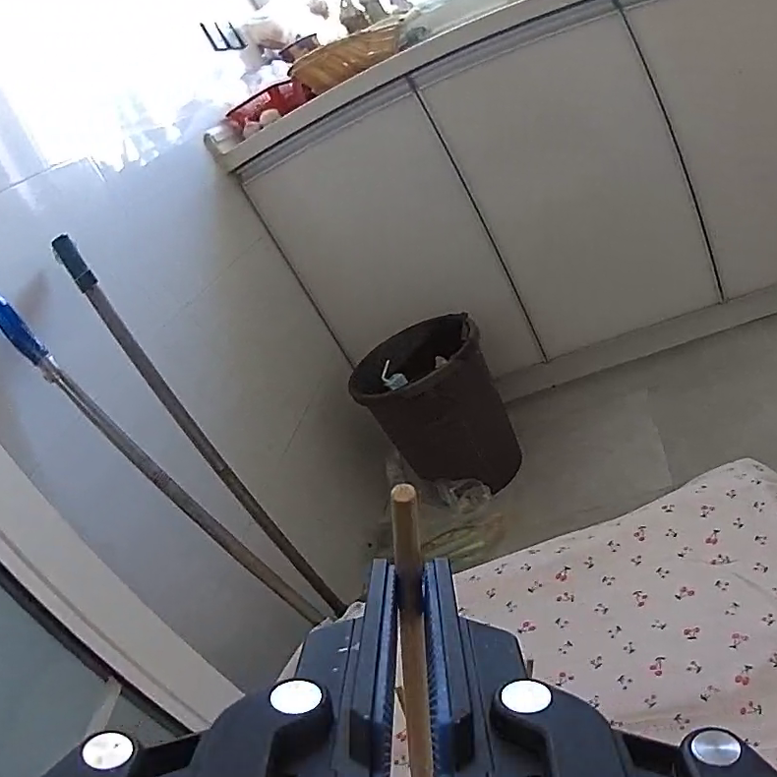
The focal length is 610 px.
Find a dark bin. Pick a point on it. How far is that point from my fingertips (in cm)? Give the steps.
Where the fingertips would meet: at (416, 597), depth ≈ 12.9 cm
Dark bin: at (447, 422), depth ≈ 106.0 cm
Forward = object depth - fingertip depth = 106.0 - 12.9 = 93.1 cm
Right of the fingertips ≈ 6.1 cm
Down from the fingertips ≈ -5.1 cm
Distance = sqrt(forward^2 + right^2 + down^2) = sqrt(93.1^2 + 6.1^2 + (-5.1)^2) = 93.4 cm
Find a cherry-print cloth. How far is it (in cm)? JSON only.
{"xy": [742, 604], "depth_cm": 45.0}
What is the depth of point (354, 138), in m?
1.042
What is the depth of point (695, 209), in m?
1.020
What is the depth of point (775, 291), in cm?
108.8
